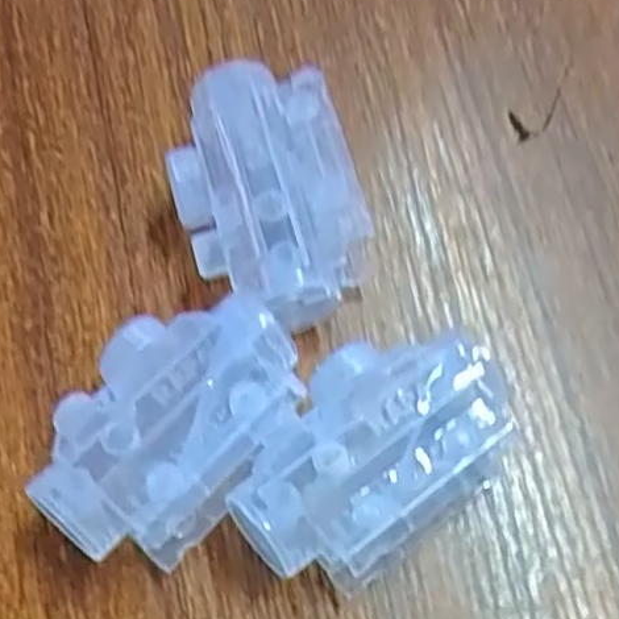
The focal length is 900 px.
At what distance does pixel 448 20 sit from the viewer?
291mm

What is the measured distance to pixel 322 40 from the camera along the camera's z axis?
28.3 centimetres

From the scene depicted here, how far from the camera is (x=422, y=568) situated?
0.710ft

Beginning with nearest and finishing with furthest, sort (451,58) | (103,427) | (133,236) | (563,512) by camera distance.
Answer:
1. (103,427)
2. (563,512)
3. (133,236)
4. (451,58)

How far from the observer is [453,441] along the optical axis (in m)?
0.205

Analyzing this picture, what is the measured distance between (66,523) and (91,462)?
0.60 inches

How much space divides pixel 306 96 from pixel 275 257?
47 mm

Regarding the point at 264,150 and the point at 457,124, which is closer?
the point at 264,150

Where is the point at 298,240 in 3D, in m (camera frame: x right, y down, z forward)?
(-0.003, -0.016, 0.219)

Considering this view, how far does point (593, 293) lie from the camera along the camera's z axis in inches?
9.94

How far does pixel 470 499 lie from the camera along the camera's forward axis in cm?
22.2

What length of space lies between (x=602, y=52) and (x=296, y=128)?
109 mm

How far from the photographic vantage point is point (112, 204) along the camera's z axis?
25.5 centimetres

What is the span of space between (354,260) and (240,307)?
3.9cm

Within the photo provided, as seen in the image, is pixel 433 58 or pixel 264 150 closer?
pixel 264 150

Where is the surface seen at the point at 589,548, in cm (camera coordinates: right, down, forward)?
(7.0, 6.0, 22.2)

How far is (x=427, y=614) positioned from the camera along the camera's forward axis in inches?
8.37

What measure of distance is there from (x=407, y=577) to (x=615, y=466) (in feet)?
0.202

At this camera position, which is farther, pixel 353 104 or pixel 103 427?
pixel 353 104

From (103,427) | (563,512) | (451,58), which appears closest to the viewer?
(103,427)

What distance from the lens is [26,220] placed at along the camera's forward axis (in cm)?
25.2

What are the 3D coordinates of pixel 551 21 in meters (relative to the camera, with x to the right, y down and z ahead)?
(0.073, -0.086, 0.293)

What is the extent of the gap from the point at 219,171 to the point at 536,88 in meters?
0.104
